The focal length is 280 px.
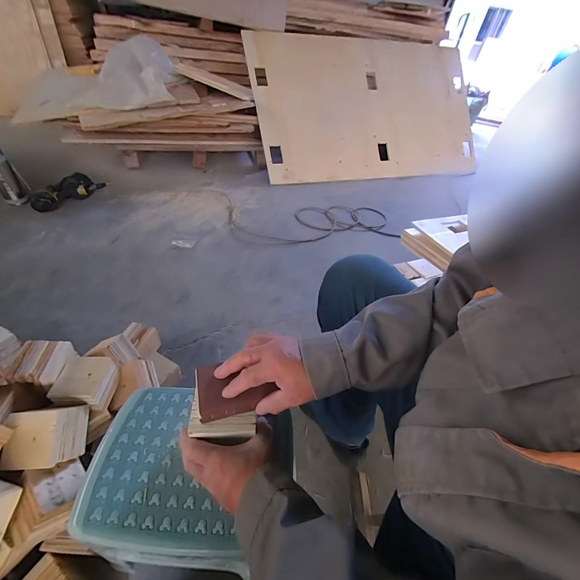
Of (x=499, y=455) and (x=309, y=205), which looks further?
(x=309, y=205)

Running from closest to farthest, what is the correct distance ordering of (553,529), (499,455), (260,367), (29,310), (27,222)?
(553,529)
(499,455)
(260,367)
(29,310)
(27,222)

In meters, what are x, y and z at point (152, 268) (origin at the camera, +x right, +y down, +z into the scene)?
(-0.612, -0.096, 1.229)

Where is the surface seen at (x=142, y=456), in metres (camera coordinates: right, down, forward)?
(-0.230, 0.260, 0.433)

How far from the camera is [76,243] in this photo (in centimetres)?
129.3

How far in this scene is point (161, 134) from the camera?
1.797 meters

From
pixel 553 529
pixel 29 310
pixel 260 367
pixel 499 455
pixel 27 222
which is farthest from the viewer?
pixel 27 222

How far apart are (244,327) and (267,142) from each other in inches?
62.34

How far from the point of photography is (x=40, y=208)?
1.426 m

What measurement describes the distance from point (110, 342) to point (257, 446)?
0.601 meters

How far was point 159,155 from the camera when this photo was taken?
1.927 meters

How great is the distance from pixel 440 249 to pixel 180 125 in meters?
1.692

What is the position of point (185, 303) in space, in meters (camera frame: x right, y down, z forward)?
(-0.411, 0.052, 1.082)

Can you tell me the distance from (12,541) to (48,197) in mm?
1534

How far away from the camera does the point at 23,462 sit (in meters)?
0.490

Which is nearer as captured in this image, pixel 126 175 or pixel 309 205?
pixel 309 205

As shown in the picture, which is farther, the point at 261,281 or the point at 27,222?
the point at 27,222

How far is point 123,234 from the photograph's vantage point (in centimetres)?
136.6

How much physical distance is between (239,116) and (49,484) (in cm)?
202.6

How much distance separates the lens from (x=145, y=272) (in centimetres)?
120.8

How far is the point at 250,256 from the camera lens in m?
1.321

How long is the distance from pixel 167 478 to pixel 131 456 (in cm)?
6.9

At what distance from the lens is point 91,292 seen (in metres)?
1.087
